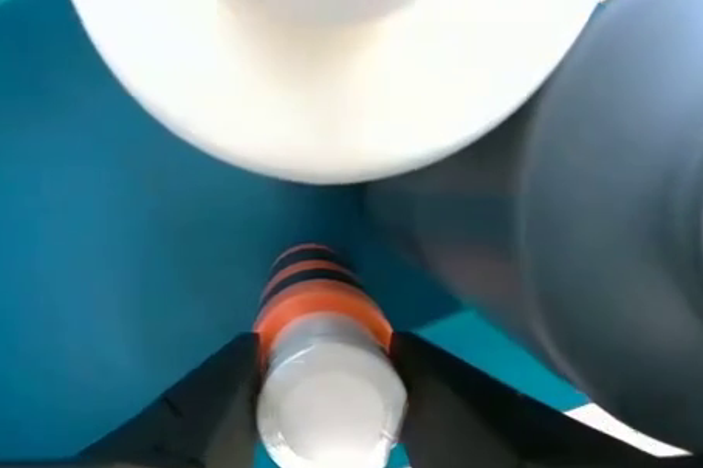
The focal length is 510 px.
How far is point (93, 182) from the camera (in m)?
0.182
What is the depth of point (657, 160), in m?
0.039
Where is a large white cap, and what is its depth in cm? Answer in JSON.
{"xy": [330, 405], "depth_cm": 8.5}
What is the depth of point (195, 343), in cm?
19.0
